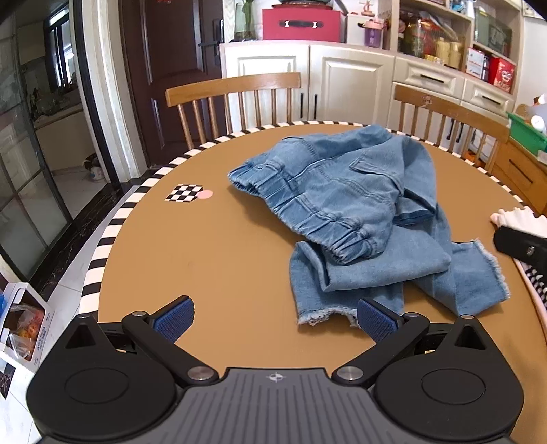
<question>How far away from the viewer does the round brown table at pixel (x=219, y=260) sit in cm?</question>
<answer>30.2 centimeters.</answer>
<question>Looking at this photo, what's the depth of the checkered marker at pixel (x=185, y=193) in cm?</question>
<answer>41.1 centimeters.</answer>
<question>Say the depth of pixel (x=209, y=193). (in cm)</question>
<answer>40.9 centimeters.</answer>
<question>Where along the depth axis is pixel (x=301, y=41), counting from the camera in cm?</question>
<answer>97.8 centimeters.</answer>
